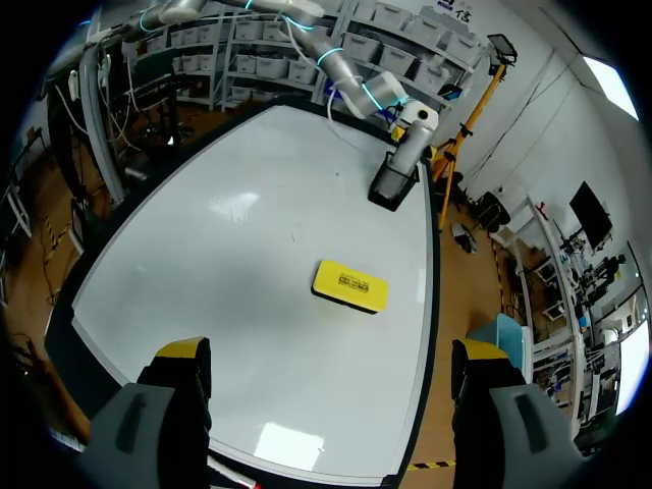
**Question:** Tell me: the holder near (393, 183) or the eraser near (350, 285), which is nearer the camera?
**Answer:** the eraser

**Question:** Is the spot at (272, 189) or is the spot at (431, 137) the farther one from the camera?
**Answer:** the spot at (272, 189)

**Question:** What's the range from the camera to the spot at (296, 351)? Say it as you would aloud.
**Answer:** ten inches

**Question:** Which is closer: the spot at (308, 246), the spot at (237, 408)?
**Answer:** the spot at (237, 408)

